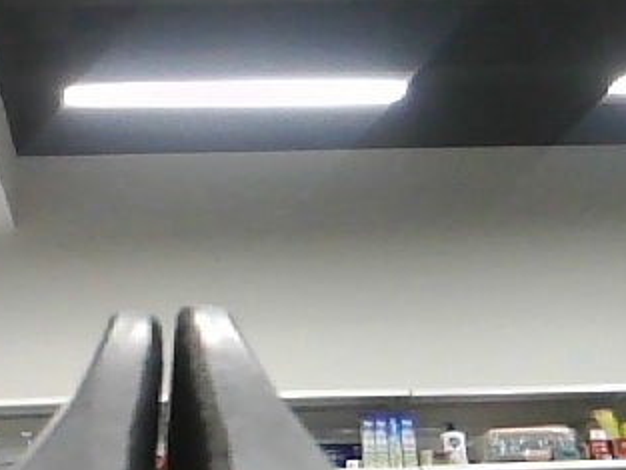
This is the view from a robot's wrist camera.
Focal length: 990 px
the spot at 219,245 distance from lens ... 4.7 meters
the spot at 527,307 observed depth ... 4.8 meters
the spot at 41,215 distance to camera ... 4.6 meters
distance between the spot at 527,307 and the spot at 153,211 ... 1.8 meters
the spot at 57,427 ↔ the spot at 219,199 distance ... 4.7 meters
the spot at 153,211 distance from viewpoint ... 4.7 meters
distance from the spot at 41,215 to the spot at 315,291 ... 1.3 meters
